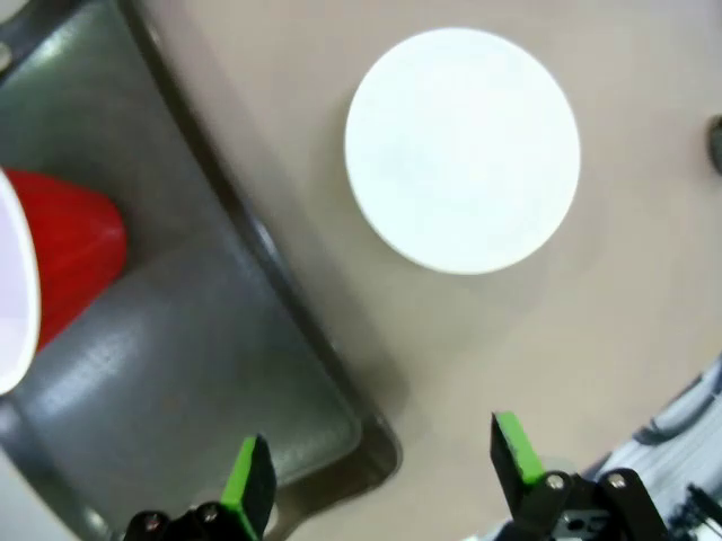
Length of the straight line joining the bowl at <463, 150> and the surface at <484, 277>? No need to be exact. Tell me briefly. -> It comes to 88 mm.
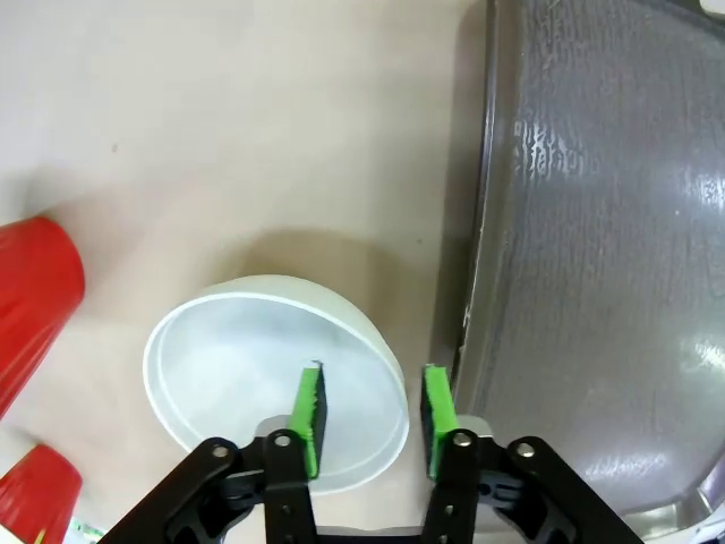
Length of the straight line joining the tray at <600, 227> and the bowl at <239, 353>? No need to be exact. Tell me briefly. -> It comes to 180 mm.
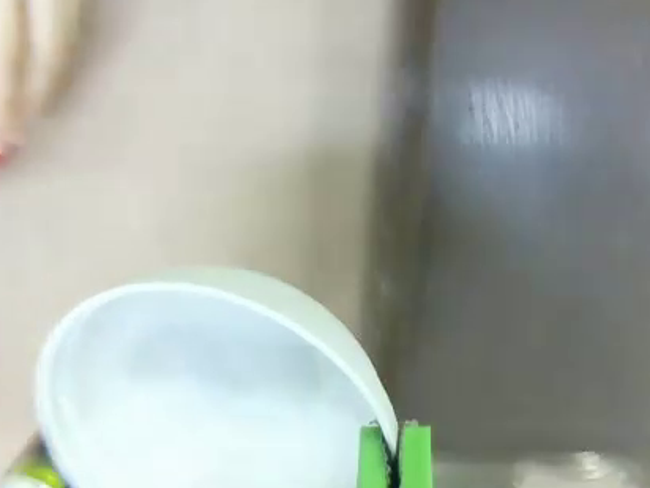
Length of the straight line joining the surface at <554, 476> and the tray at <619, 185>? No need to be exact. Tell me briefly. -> It comes to 196 mm.
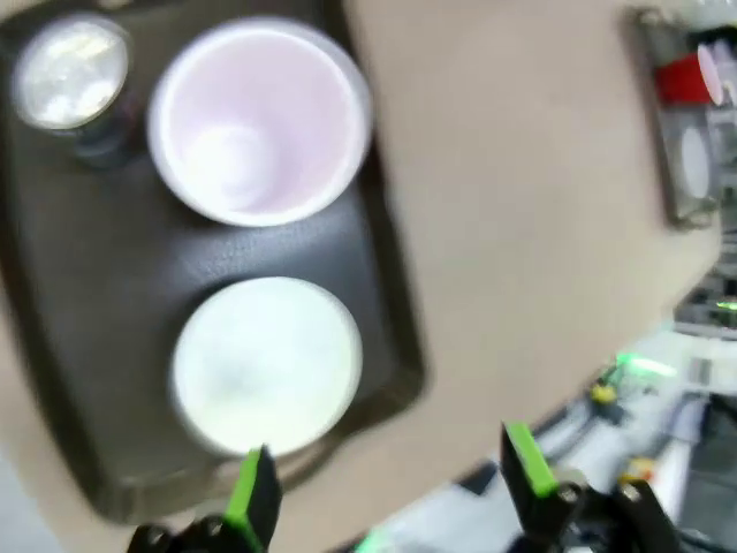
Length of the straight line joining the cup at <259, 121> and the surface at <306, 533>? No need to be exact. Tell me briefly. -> It comes to 339 mm.
